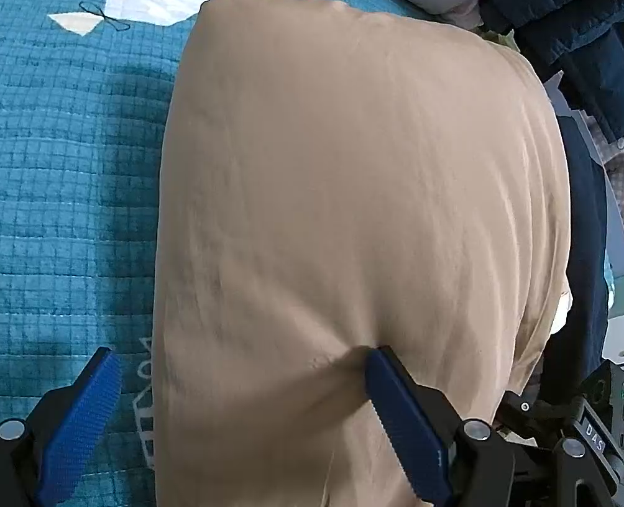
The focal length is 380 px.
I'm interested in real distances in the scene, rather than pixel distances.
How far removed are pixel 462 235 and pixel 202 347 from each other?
0.098m

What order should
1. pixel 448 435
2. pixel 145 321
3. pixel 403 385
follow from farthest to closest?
pixel 145 321, pixel 403 385, pixel 448 435

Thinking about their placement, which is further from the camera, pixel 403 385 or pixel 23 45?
pixel 23 45

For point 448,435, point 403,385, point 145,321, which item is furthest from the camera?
point 145,321

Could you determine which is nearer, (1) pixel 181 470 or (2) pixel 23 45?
(1) pixel 181 470

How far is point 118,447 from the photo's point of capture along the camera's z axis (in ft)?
0.433

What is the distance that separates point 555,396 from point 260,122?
0.380m

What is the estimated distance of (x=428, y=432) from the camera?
0.262 ft

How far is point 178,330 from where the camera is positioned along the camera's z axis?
0.109 m

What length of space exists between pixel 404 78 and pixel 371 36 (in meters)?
0.022

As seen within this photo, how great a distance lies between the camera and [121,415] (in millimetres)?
137

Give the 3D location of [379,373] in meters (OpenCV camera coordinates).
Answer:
(0.021, 0.036, 0.111)

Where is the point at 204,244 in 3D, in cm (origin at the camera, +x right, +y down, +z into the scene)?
(-3.2, -0.3, 11.1)

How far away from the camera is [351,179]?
121mm

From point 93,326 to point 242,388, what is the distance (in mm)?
79

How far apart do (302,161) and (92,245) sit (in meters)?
0.103

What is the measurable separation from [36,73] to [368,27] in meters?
0.174

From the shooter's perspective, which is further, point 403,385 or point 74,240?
point 74,240

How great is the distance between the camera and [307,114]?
11.9cm

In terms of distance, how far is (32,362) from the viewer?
12.0 centimetres

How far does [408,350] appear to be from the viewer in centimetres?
12.6

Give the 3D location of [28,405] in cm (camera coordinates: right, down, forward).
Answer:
(-11.1, 6.3, 11.4)

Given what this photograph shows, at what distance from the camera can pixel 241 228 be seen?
0.113 m
